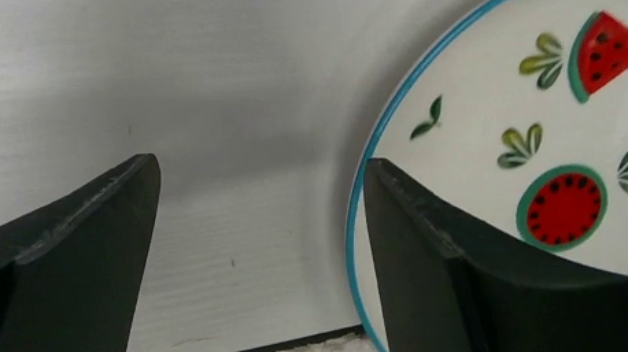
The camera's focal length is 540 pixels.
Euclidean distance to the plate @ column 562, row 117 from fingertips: 5.8 inches.
